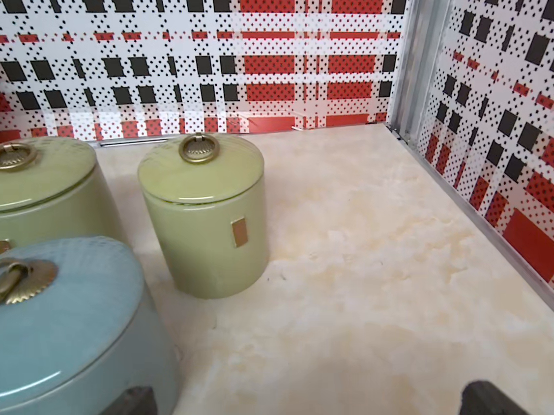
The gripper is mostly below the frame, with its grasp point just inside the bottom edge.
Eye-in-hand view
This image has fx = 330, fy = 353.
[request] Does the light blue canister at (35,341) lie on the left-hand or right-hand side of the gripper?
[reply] left
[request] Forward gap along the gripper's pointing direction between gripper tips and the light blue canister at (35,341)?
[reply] 28 millimetres
